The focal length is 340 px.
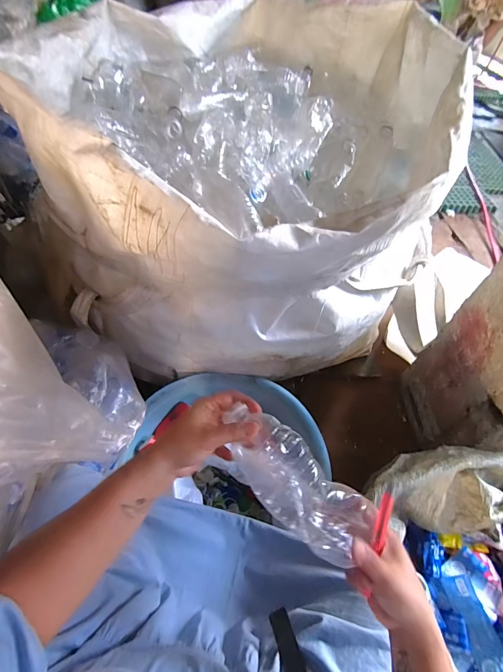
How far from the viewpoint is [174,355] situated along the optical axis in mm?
896

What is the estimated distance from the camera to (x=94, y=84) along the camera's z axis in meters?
0.95

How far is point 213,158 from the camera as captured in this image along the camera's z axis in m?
0.68

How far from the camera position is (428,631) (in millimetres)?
310

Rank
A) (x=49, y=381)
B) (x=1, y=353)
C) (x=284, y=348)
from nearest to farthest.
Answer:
(x=1, y=353)
(x=49, y=381)
(x=284, y=348)

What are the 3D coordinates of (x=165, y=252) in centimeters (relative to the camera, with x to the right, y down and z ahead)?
(-14.3, -13.9, 56.6)

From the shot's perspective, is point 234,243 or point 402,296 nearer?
point 234,243

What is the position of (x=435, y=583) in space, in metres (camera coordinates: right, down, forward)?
(0.343, 0.460, 0.635)

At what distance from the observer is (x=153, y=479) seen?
340 mm

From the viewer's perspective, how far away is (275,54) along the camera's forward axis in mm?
1217

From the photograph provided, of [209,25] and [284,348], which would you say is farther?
[209,25]

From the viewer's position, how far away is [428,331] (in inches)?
42.57

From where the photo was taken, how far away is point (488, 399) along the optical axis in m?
0.80

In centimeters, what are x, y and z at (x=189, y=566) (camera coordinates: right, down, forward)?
(-10.0, 37.0, 54.9)

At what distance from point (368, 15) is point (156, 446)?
55.14 inches

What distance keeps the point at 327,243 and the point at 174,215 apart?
23.3 cm

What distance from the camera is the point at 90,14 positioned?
928mm

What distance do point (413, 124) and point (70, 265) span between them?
986mm

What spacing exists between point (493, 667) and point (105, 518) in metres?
0.69

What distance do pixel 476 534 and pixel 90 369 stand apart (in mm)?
841

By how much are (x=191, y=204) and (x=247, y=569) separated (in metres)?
0.58

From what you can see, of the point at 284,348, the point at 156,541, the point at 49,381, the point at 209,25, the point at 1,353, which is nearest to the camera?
the point at 1,353
